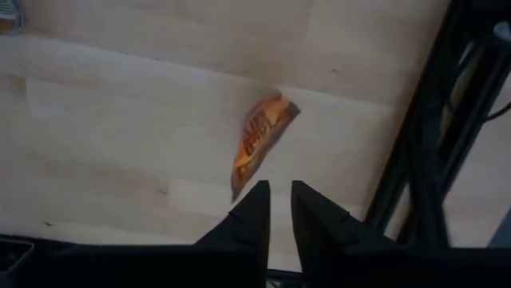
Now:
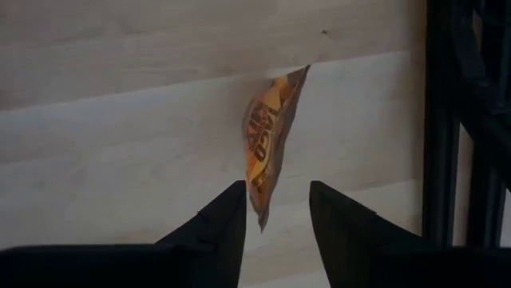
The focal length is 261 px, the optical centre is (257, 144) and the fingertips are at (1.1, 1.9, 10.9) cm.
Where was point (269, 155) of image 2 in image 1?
[255, 155]
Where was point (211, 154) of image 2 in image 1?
[212, 133]
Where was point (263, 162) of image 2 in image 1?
[249, 158]
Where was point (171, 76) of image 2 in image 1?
[201, 62]
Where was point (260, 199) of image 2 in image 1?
[238, 183]
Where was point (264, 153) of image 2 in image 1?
[252, 151]
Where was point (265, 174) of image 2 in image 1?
[248, 166]
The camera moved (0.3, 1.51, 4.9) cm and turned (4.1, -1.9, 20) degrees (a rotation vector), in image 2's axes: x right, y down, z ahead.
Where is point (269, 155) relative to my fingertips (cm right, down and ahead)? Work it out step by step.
Same point in image 1: (255, 155)
Lens distortion: small
Corrected for the turn = (255, 155) rotated by (-4.1, 1.9, -20) degrees = (271, 172)
Disparity in y = 172 − 155 = 17 px
Pixels from centre = 172 − 144 = 28 px
Depth = (focal length × move down − pixels from centre × move ahead) / disparity = (261 × 1.51 − 28 × 4.9) / 17 = (394.11 − 137.2) / 17 = 256.91 / 17 = 15.1 cm
Right of the camera = (x − centre x) × depth / focal length = (269 − 257) × 15.1 / 261 = 0.7 cm
Down from the camera = (y − centre y) × depth / focal length = (155 − 144) × 15.1 / 261 = 0.6 cm
From the fingertips = (right, down, depth) − fingertips = (0.7, 0.6, 15.1) − (1.1, 1.9, 10.9) = (-0.4, -1.3, 4.2) cm
Would closing now pinch that exact spot? no
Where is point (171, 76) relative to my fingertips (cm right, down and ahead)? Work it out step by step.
Same point in image 1: (201, 62)
Lens distortion: small
Corrected for the turn = (201, 62) rotated by (-4.1, 1.9, -20) degrees = (190, 104)
Disparity in y = 104 − 76 = 28 px
Pixels from centre = 104 − 144 = -40 px
Depth = (focal length × move down − pixels from centre × move ahead) / disparity = (261 × 1.51 − (-40) × 4.9) / 28 = (394.11 − (-196)) / 28 = 590.11 / 28 = 21.1 cm
Right of the camera = (x − centre x) × depth / focal length = (171 − 257) × 21.1 / 261 = -7.0 cm
Down from the camera = (y − centre y) × depth / focal length = (76 − 144) × 21.1 / 261 = -5.5 cm
From the fingertips = (right, down, depth) − fingertips = (-7.0, -5.5, 21.1) − (1.1, 1.9, 10.9) = (-8.1, -7.4, 10.2) cm
Would closing now pinch that exact spot? no
